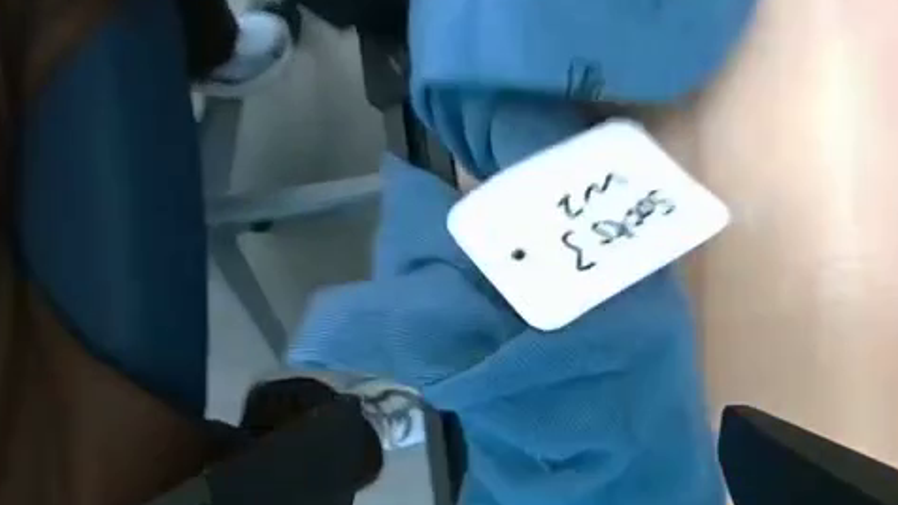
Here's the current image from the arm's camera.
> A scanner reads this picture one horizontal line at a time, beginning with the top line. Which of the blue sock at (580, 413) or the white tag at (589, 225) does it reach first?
The white tag.
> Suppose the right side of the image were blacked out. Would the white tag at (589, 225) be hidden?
Yes.
